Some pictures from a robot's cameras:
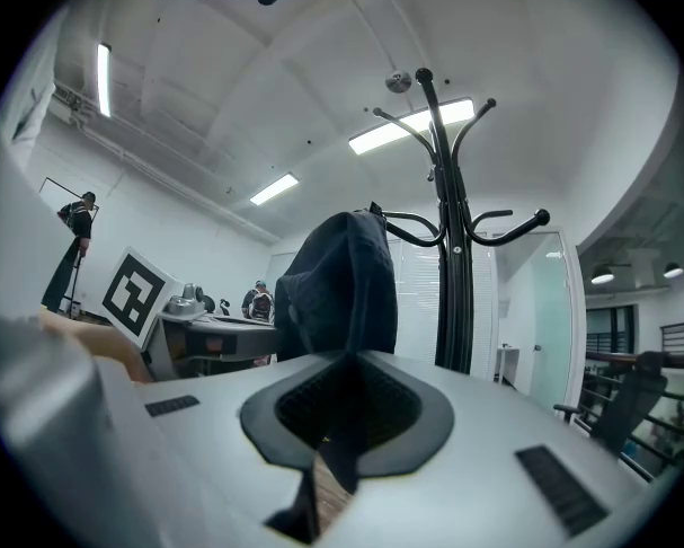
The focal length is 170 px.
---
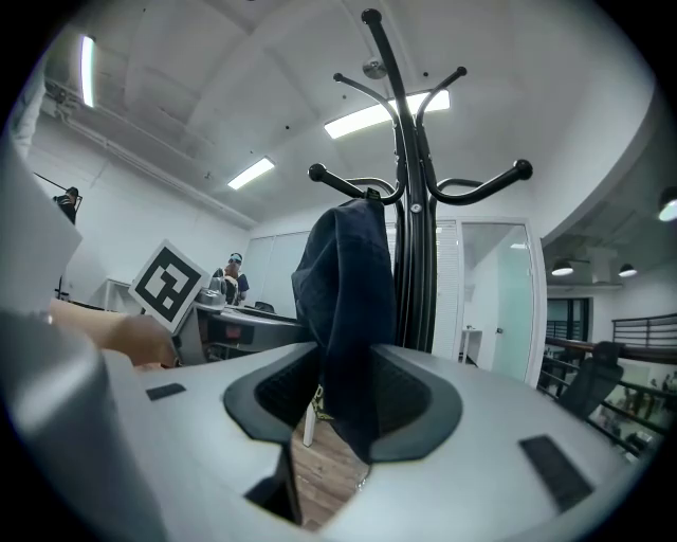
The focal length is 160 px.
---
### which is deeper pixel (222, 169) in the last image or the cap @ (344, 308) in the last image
pixel (222, 169) in the last image

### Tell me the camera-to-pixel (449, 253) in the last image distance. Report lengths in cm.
approximately 164.4 cm

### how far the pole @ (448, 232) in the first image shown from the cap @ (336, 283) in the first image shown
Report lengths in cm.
approximately 21.2 cm

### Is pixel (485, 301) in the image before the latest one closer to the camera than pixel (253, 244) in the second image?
yep

